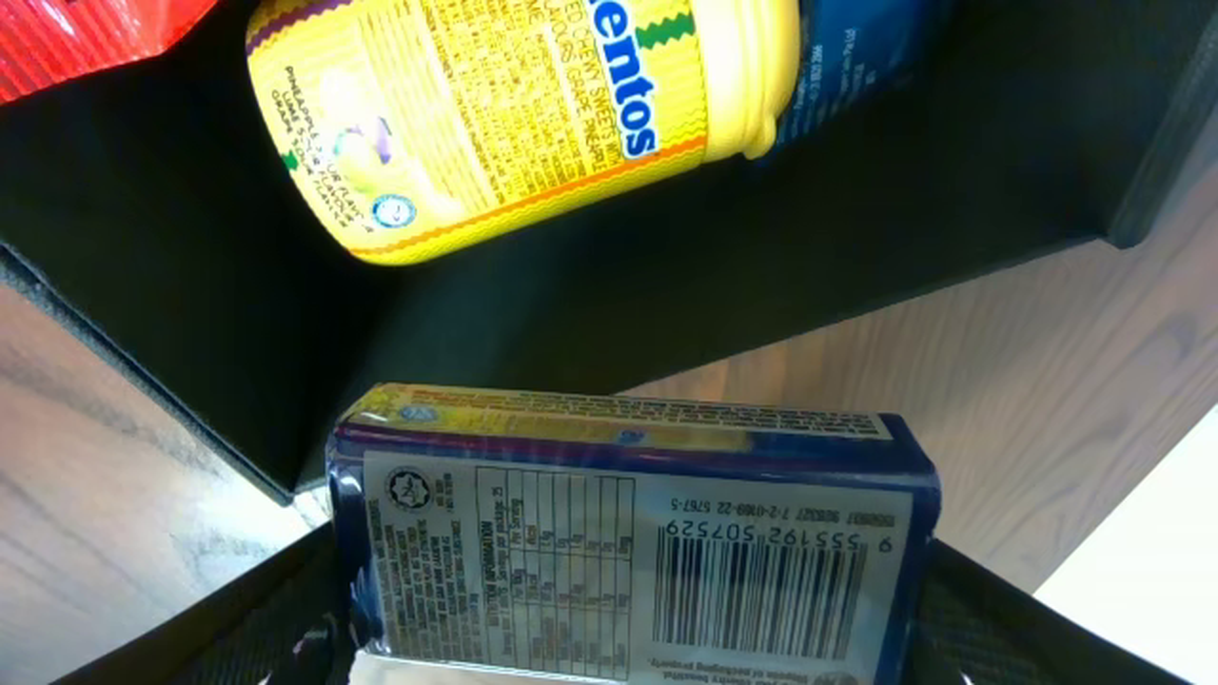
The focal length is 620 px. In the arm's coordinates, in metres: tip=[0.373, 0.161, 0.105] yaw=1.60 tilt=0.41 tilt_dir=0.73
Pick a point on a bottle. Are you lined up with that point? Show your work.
Bottle: pixel (467, 115)
Where the gripper would land: (547, 377)
Gap right in the image ≈ -0.008 m
Gap up in the image ≈ 0.049 m
Image right, in the arm's axes = (cos(yaw), sin(yaw)) = (cos(1.60), sin(1.60)) = (-0.029, 1.000)
Image up, in the arm's axes = (-sin(yaw), cos(yaw)) = (-1.000, -0.029)
Move = gap right · image right + gap up · image up = -0.008 · (-0.029, 1.000) + 0.049 · (-1.000, -0.029) = (-0.049, -0.009) m
Goal = tip + move = (0.373, 0.161) + (-0.049, -0.009) = (0.324, 0.152) m
Distance to move = √((-0.049)² + (-0.009)²) = 0.050 m
Lined up (within 0.02 m)? 0.050 ≥ 0.02, so no
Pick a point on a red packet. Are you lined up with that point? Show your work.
Red packet: pixel (65, 37)
Where the gripper would land: (547, 377)
Gap right in the image ≈ -0.054 m
Gap up in the image ≈ 0.067 m
Image right, in the arm's axes = (cos(yaw), sin(yaw)) = (cos(1.60), sin(1.60)) = (-0.029, 1.000)
Image up, in the arm's axes = (-sin(yaw), cos(yaw)) = (-1.000, -0.029)
Move = gap right · image right + gap up · image up = -0.054 · (-0.029, 1.000) + 0.067 · (-1.000, -0.029) = (-0.065, -0.056) m
Goal = tip + move = (0.373, 0.161) + (-0.065, -0.056) = (0.308, 0.105) m
Distance to move = √((-0.065)² + (-0.056)²) = 0.086 m
Lined up (within 0.02 m)? 0.086 ≥ 0.02, so no
